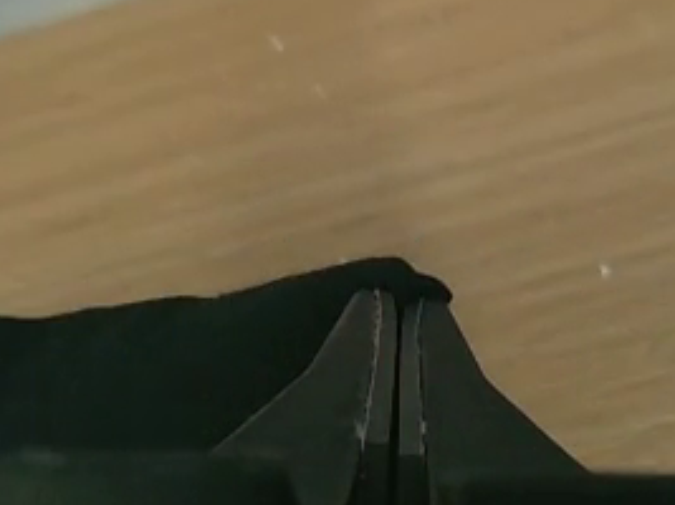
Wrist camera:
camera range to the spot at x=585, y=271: 43.3 cm
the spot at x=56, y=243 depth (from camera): 51.4 cm
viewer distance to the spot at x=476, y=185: 45.7 cm
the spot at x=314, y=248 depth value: 47.3 cm
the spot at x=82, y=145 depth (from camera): 52.4 cm
